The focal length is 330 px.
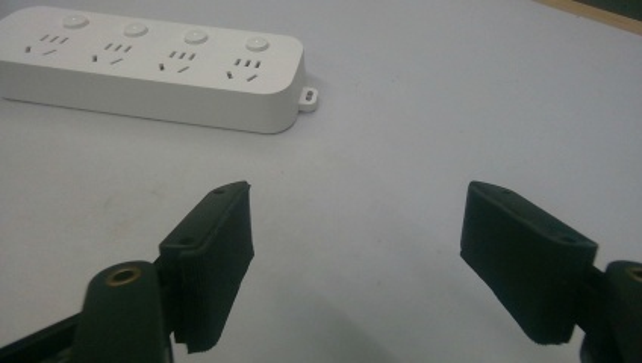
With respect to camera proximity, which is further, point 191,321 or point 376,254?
point 376,254

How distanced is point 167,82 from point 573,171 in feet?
0.84

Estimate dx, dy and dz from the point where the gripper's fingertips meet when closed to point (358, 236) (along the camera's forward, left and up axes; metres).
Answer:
(0.057, -0.010, -0.022)

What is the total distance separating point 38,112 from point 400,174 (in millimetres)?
235

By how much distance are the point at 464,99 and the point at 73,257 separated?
0.26m

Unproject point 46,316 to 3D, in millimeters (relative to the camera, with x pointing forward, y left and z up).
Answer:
(136, 114, -57)

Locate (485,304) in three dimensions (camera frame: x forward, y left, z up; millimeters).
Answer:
(151, -76, -57)

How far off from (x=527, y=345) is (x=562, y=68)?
257 mm

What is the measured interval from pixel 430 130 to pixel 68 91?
23.4cm

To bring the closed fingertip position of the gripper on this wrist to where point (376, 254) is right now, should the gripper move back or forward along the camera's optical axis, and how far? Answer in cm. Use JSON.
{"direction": "forward", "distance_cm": 5.1}

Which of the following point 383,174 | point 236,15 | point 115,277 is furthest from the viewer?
point 236,15

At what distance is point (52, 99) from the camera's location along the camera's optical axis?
0.21m

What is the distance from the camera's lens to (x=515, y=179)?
0.20 metres

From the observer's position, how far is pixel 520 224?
0.250 feet

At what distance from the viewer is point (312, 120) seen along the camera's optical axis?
0.22 m

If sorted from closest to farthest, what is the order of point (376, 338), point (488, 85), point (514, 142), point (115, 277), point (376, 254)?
point (115, 277) < point (376, 338) < point (376, 254) < point (514, 142) < point (488, 85)

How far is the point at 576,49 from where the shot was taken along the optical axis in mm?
312

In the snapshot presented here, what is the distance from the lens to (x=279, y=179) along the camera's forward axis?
190 millimetres

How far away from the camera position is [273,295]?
14.8cm

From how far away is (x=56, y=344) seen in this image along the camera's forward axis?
58 millimetres

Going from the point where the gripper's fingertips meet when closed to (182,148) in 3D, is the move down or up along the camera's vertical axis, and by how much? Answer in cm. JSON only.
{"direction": "up", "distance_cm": 2.6}

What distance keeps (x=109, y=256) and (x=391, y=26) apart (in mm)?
297

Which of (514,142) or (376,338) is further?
(514,142)

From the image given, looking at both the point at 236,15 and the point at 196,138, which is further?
the point at 236,15

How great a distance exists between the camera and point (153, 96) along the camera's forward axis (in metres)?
0.20

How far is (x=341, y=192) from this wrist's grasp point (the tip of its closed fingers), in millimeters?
74

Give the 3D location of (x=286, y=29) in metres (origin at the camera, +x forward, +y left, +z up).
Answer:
(0.298, 0.030, 0.138)
